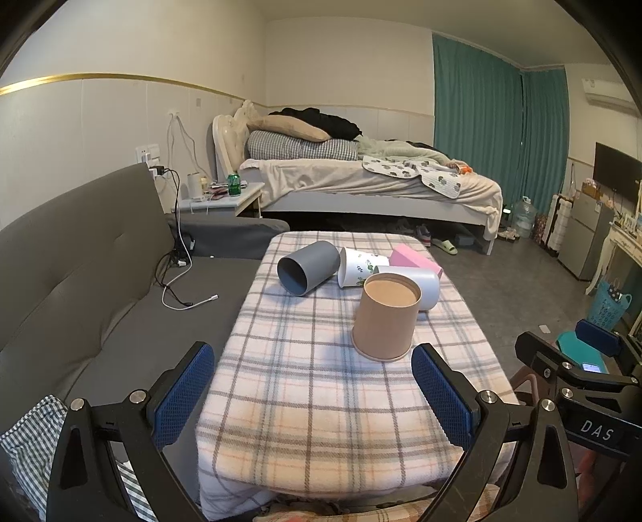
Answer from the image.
1. Which of point (220, 116) and the white leaf-print cup is at the front, depth-wise? Not visible? Then just say 'none'.
white leaf-print cup
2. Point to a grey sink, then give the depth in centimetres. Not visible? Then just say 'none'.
none
3. Estimate the real-world distance between point (498, 174) and point (287, 187). Give it in centimetres. Number only.
312.1
4. Next, the distance between the brown paper cup @ (386, 317) and point (392, 332). Give it in centimetres. Number only. Not visible? Then just say 'none'.
2.3
